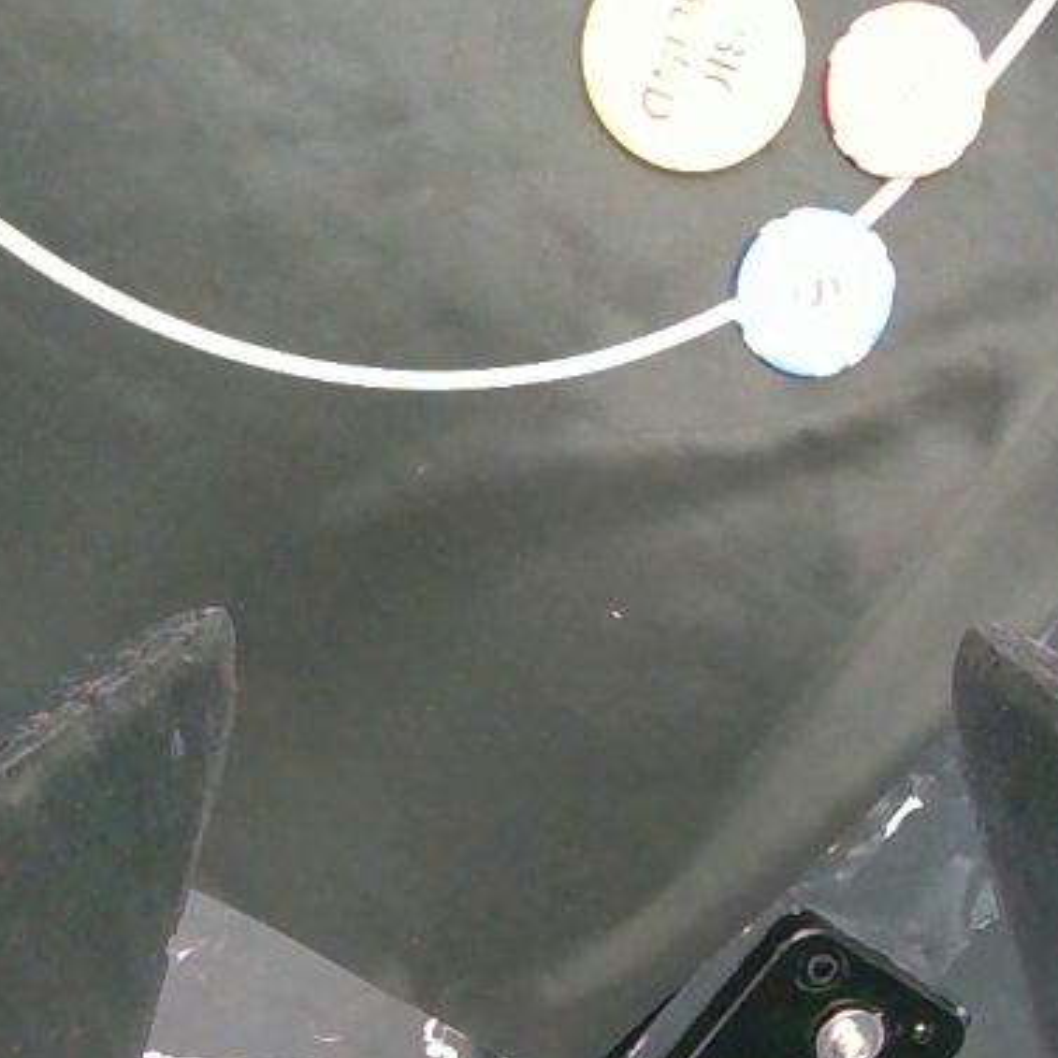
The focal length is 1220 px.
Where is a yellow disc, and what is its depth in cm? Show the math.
Location: (691, 49)
Edge pixels: (582, 53), (804, 53)
Apparent span = 804 - 582 = 222 px
True span ≈ 5.1 cm
Depth = focal length * true span / apparent span = 1220 * 5.1 / 222 = 28.0 cm
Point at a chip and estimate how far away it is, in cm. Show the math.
Location: (905, 63)
Edge pixels: (906, 4), (906, 178)
Apparent span = 178 - 4 = 174 px
True span ≈ 3.9 cm
Depth = focal length * true span / apparent span = 1220 * 3.9 / 174 = 27.3 cm
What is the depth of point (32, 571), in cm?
27.3
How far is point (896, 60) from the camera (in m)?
0.281
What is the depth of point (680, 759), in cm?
31.5
